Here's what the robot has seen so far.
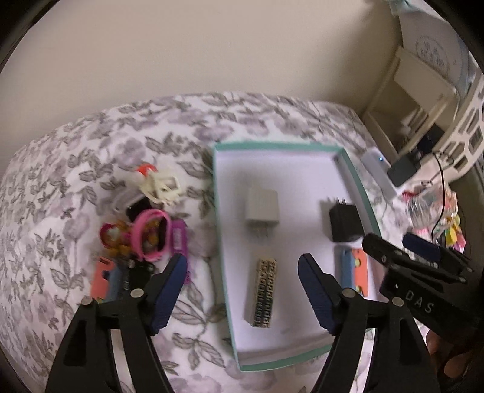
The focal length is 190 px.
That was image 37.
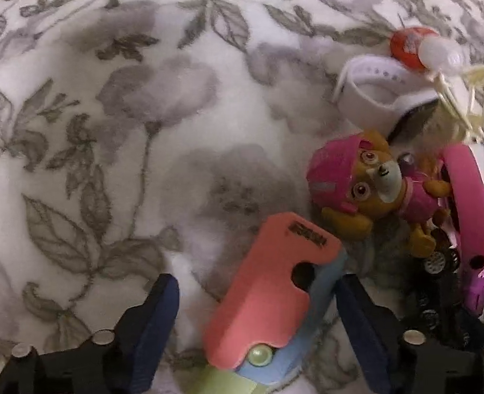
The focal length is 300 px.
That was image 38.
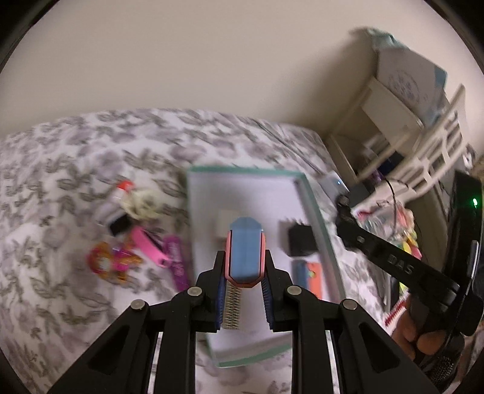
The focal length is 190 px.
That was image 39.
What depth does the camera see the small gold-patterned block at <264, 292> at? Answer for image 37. Approx. 18.7 cm
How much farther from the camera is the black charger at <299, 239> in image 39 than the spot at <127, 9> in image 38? 12.2 cm
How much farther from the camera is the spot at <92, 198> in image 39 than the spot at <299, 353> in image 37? 7.2 cm
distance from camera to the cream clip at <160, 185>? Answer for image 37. Approx. 21.2 cm
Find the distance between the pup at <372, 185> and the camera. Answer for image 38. Approx. 10.6 cm
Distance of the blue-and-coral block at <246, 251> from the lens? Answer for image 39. Approx. 9.9 cm
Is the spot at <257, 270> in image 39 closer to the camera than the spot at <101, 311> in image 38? Yes
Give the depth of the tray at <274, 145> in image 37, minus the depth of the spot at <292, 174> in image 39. -8.6 cm
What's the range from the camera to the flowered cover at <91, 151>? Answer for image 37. Approx. 27.5 cm
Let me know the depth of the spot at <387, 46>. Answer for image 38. Approx. 16.0 cm
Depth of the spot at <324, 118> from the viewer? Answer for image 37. Approx. 37.4 cm
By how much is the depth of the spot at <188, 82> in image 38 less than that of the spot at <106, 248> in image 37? 3.4 cm
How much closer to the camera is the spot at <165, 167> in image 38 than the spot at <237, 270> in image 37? 7.2 cm
